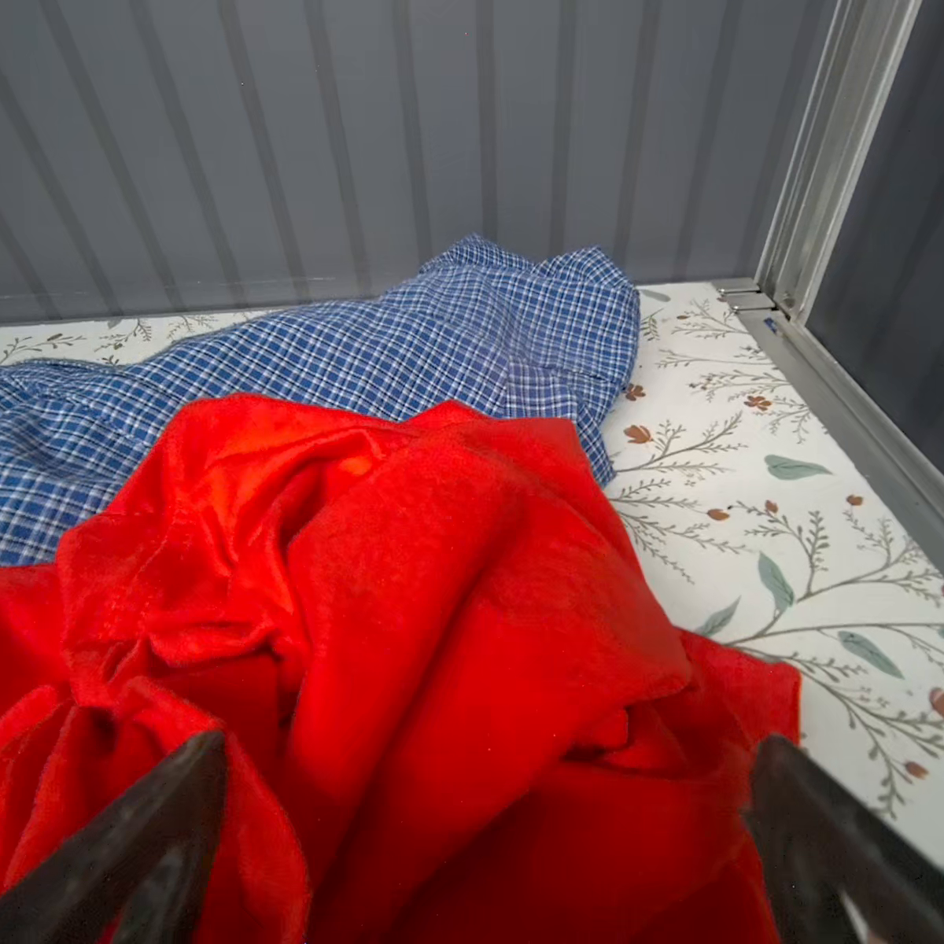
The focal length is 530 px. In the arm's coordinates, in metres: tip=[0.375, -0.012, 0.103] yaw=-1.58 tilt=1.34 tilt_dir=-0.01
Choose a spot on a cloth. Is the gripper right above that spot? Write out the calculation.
Cloth: pixel (366, 595)
Going straight down, the gripper lands at: (487, 806)
Error right in the image ~ -0.027 m
Error up in the image ~ 0.035 m
Image right, in the arm's axes = (cos(yaw), sin(yaw)) = (cos(-1.58), sin(-1.58)) = (-0.009, -1.000)
Image up, in the arm's axes = (-sin(yaw), cos(yaw)) = (1.000, -0.009)
Move = error right * image right + error up * image up = -0.027 * (-0.009, -1.000) + 0.035 * (1.000, -0.009) = (0.035, 0.027) m
Target = tip + move = (0.375, -0.012) + (0.035, 0.027) = (0.410, 0.015) m
Length of the move = sqrt(0.035**2 + 0.027**2) = 0.044 m
Lined up (within 0.02 m)? 0.044 >= 0.02, so no
